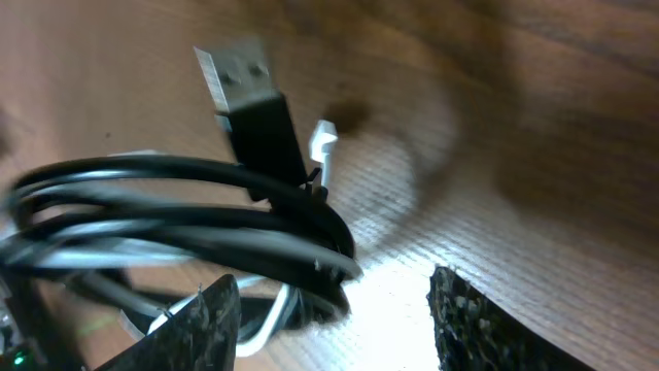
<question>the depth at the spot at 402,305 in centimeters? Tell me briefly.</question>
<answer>Relative to the camera, the spot at 402,305 sits at a depth of 14.5 centimeters.</answer>
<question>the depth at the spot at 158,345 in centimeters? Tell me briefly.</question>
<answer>Relative to the camera, the spot at 158,345 sits at a depth of 6.2 centimeters.</answer>
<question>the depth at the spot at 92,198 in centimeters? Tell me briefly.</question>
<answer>Relative to the camera, the spot at 92,198 sits at a depth of 10.7 centimeters.</answer>
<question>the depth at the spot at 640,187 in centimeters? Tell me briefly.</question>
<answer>Relative to the camera, the spot at 640,187 sits at a depth of 9.9 centimeters.</answer>
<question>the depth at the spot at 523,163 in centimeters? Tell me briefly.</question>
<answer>Relative to the camera, the spot at 523,163 sits at a depth of 11.5 centimeters.</answer>
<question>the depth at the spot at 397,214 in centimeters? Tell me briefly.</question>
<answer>Relative to the camera, the spot at 397,214 sits at a depth of 14.3 centimeters.</answer>
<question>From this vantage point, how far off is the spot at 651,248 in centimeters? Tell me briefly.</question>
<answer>The spot at 651,248 lies at roughly 9.9 centimeters from the camera.</answer>
